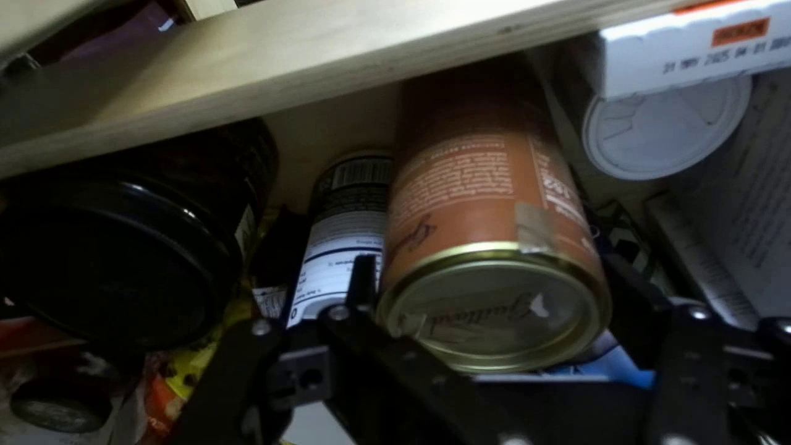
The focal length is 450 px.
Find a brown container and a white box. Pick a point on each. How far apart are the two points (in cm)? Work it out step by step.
Brown container: at (495, 295), depth ≈ 14.3 cm
White box: at (715, 41), depth ≈ 13.1 cm
Offset across the image ≈ 9.7 cm
Depth offset = 14.3 − 13.1 = 1.2 cm
Total distance = √(offset across the image² + depth offset²) = √(9.7² + 1.2²) = 9.8 cm
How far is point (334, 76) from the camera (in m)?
0.146
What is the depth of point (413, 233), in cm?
14.4
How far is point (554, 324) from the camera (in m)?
0.152
